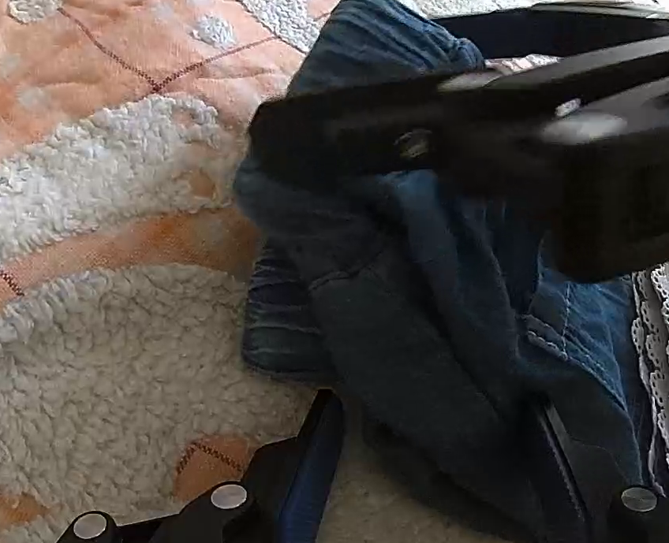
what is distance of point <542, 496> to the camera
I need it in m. Around 0.085 metres.
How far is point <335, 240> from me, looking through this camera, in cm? Point <335, 240> sits about 9.9 centimetres away.
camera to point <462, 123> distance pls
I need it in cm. That's 7.0 centimetres.
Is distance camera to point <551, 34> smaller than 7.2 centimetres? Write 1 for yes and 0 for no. 0
